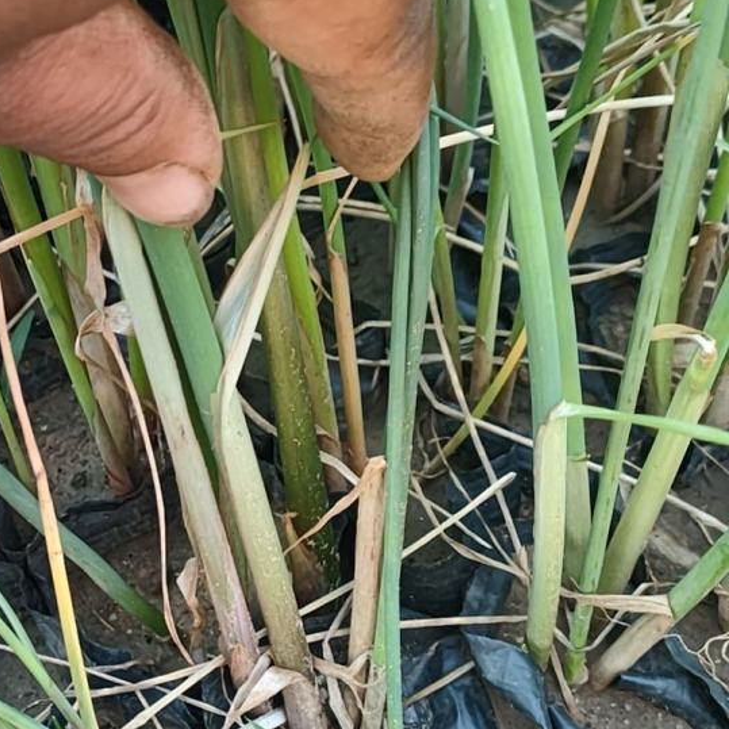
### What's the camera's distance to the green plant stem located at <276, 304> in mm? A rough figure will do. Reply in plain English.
The camera depth at the green plant stem located at <276, 304> is 369 mm.

